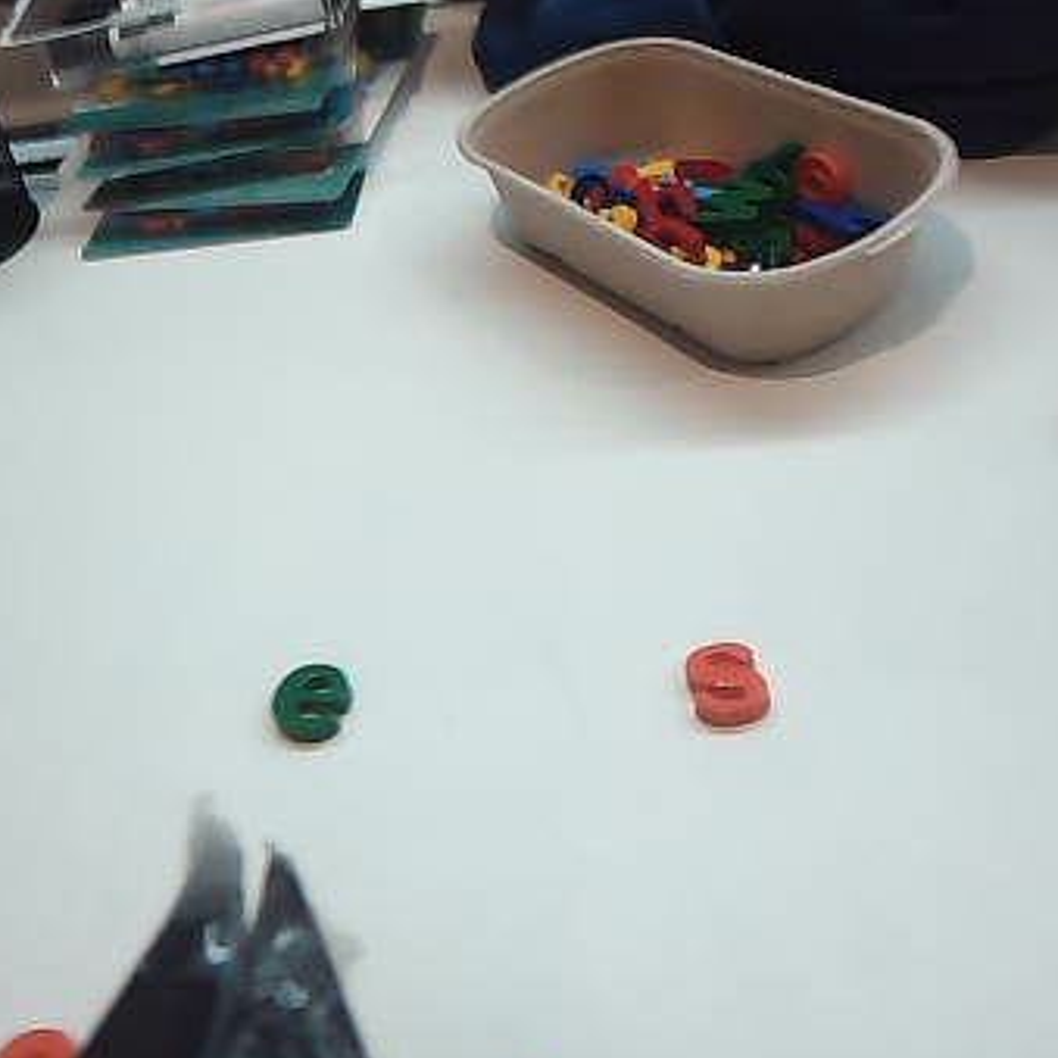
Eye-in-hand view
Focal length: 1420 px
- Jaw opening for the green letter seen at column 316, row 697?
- The green letter seen at column 316, row 697 measures 2.3 cm across.
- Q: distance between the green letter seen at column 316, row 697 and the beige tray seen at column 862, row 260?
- The distance from the green letter seen at column 316, row 697 to the beige tray is 21.7 cm.
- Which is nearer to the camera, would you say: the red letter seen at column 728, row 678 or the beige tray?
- Comparing the red letter seen at column 728, row 678 and the beige tray, the smaller distance from the camera belongs to the red letter.
